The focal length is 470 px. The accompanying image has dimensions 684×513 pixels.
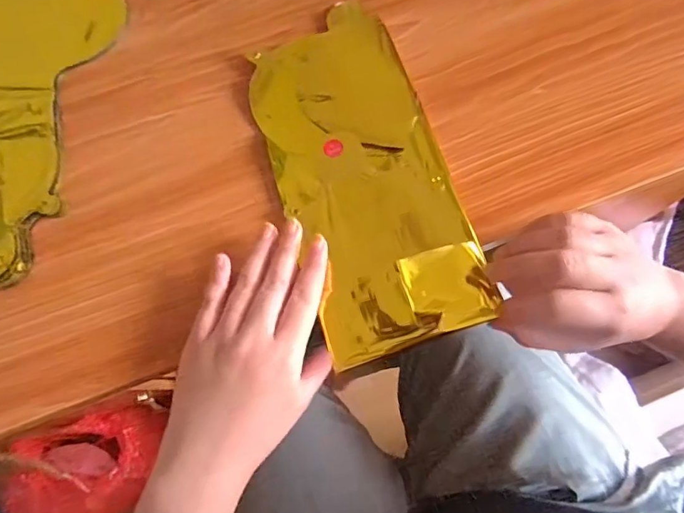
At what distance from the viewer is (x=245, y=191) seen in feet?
1.195

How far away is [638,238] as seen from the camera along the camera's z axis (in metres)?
0.843

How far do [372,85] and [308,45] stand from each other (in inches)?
2.59

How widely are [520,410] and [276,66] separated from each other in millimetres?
405

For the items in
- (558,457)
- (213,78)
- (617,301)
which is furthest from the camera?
(558,457)

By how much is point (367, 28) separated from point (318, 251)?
19.9 centimetres

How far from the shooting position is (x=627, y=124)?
1.126 feet

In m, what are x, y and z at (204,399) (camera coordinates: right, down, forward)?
(-0.082, 0.086, 0.287)

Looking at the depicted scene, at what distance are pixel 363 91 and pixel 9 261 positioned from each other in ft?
0.959

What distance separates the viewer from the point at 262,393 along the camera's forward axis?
297 millimetres

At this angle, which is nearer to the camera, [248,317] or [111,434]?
[248,317]

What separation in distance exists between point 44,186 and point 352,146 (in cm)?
23.8

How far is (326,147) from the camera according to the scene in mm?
358

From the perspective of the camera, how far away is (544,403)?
0.484 meters

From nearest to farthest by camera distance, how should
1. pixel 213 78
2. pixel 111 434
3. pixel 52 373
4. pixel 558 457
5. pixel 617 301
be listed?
pixel 617 301, pixel 52 373, pixel 213 78, pixel 558 457, pixel 111 434

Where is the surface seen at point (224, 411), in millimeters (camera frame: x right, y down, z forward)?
(-71, 94, 290)

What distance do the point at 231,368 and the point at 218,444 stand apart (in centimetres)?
4.7

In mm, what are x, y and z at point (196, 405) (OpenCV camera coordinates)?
(-87, 89, 287)

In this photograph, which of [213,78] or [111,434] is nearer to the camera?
[213,78]

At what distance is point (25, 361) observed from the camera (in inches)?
13.22

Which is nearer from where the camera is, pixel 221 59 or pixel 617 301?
pixel 617 301

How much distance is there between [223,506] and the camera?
0.304 m

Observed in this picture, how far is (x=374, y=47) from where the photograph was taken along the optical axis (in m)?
0.378
